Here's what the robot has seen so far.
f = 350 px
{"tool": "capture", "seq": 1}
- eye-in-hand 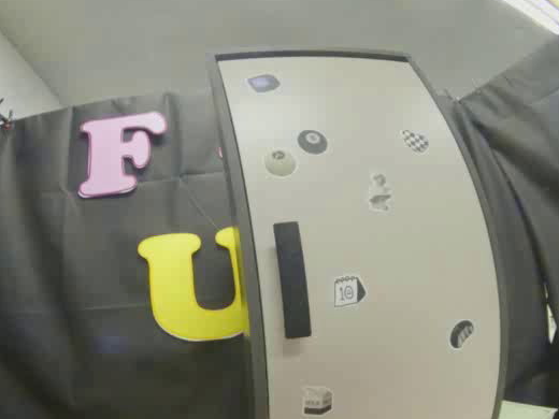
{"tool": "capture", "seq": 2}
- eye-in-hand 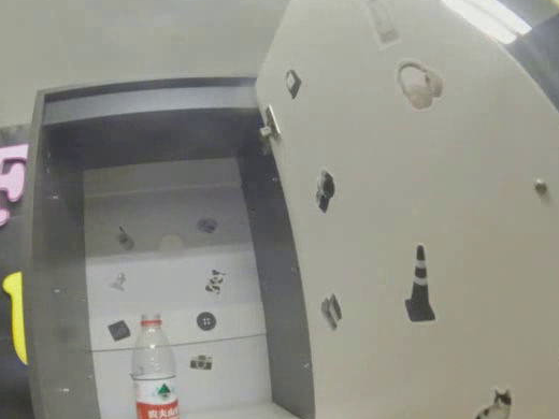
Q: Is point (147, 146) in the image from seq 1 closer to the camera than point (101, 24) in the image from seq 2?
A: Yes.
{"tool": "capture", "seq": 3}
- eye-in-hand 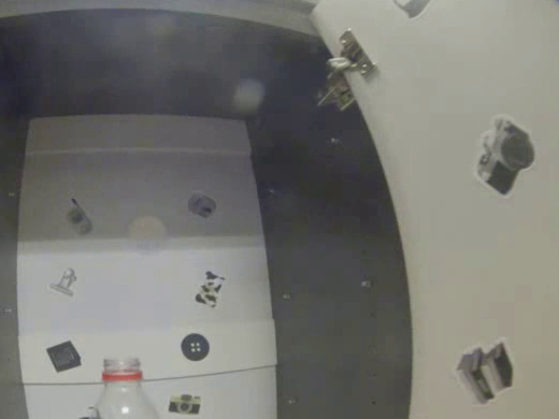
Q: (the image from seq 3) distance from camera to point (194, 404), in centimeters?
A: 39.2 cm.
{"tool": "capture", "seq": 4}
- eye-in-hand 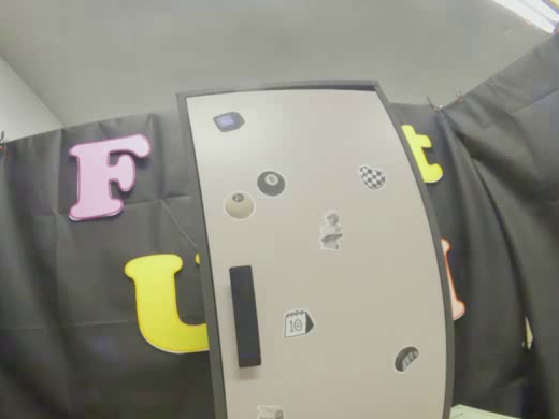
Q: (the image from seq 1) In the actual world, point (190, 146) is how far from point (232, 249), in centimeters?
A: 42.5 cm.
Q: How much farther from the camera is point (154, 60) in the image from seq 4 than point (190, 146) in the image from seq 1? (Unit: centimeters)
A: 120.3 cm.
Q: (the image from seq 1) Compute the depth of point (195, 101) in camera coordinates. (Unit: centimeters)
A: 118.9 cm.
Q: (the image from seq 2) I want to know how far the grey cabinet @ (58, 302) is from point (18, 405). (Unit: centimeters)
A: 51.6 cm.
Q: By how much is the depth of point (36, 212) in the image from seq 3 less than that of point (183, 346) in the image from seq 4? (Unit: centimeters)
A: 44.7 cm.
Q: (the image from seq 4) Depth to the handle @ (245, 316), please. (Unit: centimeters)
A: 46.1 cm.
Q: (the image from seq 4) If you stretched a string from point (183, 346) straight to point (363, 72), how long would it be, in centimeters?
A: 276.0 cm.
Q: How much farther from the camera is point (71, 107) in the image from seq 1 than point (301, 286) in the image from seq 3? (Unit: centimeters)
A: 65.5 cm.
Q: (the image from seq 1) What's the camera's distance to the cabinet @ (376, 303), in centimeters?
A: 41.9 cm.
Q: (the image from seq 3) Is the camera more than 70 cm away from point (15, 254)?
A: No.
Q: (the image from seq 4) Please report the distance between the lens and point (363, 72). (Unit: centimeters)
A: 270.3 cm.
